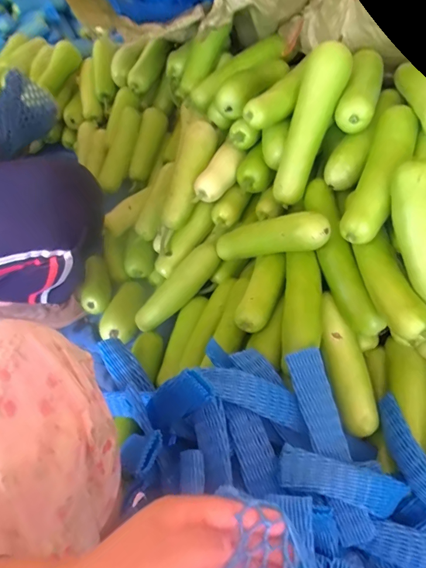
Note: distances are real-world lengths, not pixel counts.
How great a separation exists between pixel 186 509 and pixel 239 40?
3.188 ft

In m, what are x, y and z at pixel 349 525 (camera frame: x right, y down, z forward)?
(0.167, 0.296, 0.464)

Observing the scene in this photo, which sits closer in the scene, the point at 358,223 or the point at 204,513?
the point at 204,513

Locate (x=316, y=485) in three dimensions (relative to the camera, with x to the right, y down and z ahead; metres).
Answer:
(0.128, 0.248, 0.466)

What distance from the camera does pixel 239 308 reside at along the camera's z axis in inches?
24.04

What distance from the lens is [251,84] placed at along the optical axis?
70.0 cm

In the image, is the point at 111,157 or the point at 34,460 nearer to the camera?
the point at 34,460

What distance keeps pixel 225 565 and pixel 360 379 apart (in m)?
0.392

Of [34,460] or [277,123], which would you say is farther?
[277,123]

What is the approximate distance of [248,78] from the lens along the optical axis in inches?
27.44

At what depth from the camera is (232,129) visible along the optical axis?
2.333ft

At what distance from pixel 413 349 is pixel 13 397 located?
54.3 centimetres

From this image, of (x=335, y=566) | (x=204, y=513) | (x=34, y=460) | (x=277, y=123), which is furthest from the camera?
(x=277, y=123)

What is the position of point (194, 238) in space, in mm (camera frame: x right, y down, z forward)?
(-38, -93, 773)

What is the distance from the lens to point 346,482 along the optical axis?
47.0 cm

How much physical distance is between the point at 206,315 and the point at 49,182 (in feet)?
1.139

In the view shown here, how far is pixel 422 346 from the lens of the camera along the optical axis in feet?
1.858

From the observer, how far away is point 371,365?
0.644 meters

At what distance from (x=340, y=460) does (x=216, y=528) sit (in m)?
0.292

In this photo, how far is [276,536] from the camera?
263 millimetres

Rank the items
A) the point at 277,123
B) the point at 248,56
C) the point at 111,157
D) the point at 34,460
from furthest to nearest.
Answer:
the point at 111,157 > the point at 248,56 > the point at 277,123 > the point at 34,460

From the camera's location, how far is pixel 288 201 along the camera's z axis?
653mm
